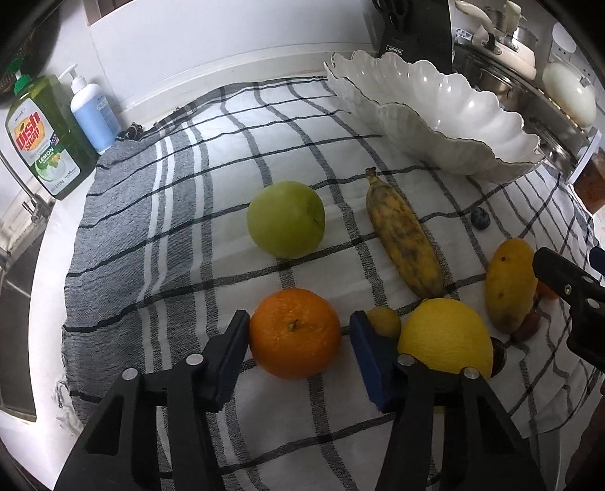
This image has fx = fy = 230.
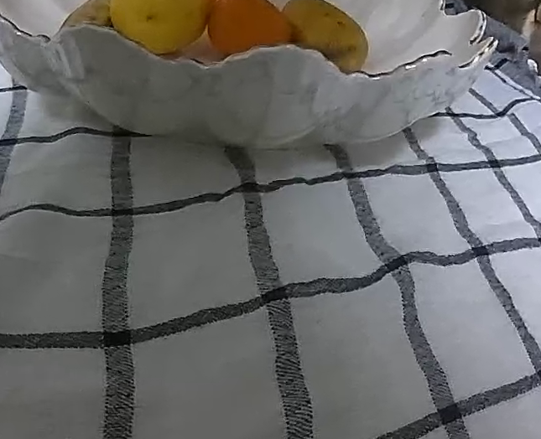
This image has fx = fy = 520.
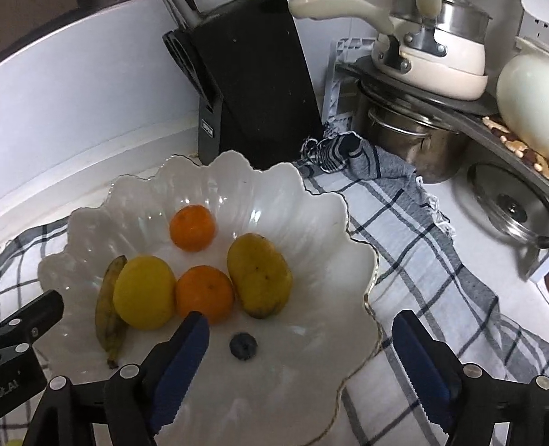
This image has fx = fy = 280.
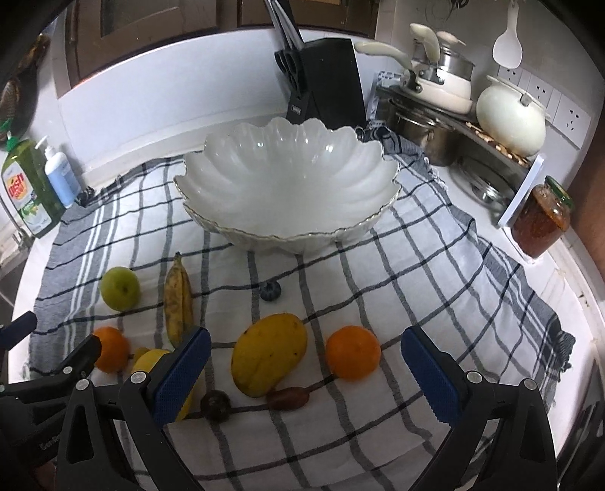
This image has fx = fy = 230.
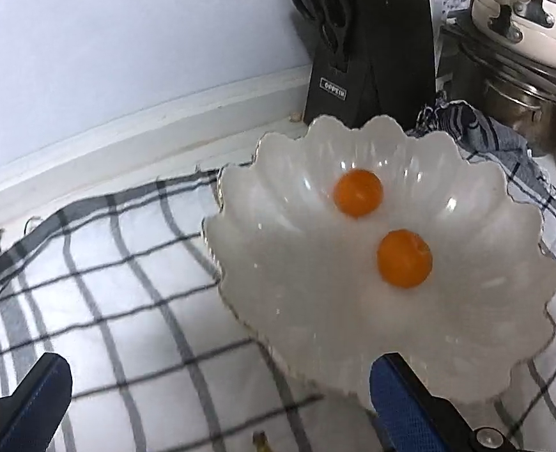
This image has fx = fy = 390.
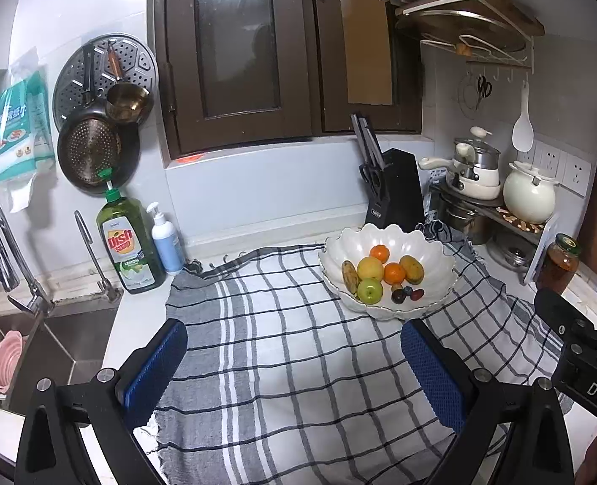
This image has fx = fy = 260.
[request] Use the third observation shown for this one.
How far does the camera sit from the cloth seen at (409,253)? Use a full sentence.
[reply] The estimated depth of the cloth seen at (409,253) from the camera is 26.7 cm.
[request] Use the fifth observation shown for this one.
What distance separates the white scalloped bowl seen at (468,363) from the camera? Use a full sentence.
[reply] In camera coordinates, the white scalloped bowl seen at (468,363) has a depth of 25.3 cm.
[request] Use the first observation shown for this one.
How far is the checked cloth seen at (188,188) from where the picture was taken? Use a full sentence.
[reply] The checked cloth seen at (188,188) sits 19.7 cm from the camera.
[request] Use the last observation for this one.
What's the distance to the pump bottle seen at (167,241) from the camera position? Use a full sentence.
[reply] The pump bottle seen at (167,241) sits 54.4 cm from the camera.
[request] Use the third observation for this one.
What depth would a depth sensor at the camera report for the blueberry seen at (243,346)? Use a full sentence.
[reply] In camera coordinates, the blueberry seen at (243,346) has a depth of 19.7 cm.
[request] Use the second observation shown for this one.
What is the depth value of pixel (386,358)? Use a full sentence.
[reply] Along the camera's viewing axis, pixel (386,358) is 16.1 cm out.
